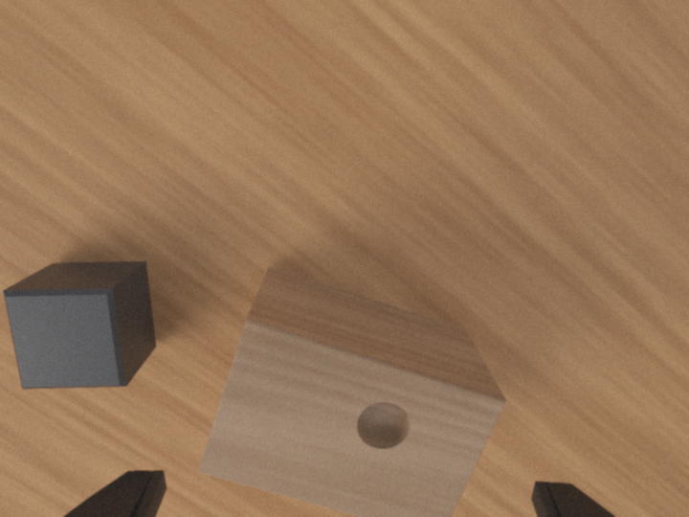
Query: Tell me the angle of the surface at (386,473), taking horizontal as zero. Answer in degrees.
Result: 0
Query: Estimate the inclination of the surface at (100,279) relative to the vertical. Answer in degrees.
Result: 0
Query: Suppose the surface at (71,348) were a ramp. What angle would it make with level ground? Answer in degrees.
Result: 0
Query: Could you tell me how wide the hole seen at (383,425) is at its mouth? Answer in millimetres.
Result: 15
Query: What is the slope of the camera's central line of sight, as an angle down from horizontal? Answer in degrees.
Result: 74
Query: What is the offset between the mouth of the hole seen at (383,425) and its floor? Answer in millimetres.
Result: 6
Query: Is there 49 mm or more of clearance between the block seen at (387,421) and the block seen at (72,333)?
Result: No
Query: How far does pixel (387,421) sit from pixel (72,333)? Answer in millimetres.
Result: 97
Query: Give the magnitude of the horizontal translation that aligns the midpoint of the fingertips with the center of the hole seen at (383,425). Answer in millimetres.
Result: 10
